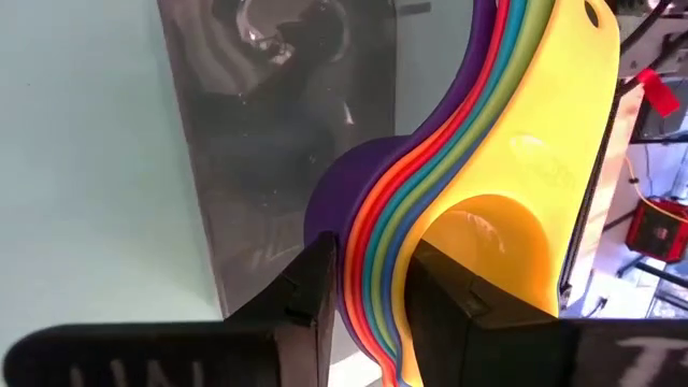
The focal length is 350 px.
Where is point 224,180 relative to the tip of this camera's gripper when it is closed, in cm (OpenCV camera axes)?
(-6.7, -2.4, 6.2)

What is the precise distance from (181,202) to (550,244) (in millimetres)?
150

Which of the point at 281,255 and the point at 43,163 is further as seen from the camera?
the point at 281,255

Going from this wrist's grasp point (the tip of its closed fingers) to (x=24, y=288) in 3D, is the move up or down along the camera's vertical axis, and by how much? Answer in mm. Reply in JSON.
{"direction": "down", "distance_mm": 21}

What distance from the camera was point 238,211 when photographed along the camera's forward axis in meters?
0.180

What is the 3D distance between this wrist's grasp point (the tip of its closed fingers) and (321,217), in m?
0.022

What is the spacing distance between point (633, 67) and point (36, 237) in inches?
16.71

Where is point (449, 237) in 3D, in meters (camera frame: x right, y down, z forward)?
(0.034, 0.014, 0.109)

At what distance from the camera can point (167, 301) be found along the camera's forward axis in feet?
0.574

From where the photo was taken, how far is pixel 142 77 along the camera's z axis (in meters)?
0.140

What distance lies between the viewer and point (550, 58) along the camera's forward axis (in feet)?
0.288

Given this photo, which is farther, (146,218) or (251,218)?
(251,218)

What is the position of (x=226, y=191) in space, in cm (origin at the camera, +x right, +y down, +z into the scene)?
(-5.6, 0.0, 17.3)

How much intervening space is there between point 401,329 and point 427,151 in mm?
48

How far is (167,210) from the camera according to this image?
0.161 meters

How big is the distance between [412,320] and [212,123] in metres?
0.122

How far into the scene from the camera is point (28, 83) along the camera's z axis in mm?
122

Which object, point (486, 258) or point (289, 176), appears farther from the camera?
point (289, 176)

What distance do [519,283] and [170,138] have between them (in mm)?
147

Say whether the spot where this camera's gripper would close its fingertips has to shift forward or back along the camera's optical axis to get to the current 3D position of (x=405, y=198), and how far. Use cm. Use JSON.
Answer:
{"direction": "back", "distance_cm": 1.8}

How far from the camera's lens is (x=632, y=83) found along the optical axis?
12.15 inches

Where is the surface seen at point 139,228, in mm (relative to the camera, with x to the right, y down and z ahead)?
(-91, 16, 157)

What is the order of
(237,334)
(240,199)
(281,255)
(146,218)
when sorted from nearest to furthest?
(237,334), (146,218), (240,199), (281,255)

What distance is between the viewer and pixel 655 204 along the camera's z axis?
2583 mm

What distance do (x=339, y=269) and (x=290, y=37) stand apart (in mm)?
120

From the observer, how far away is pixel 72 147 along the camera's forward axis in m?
0.135

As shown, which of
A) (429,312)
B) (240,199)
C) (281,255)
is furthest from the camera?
(281,255)
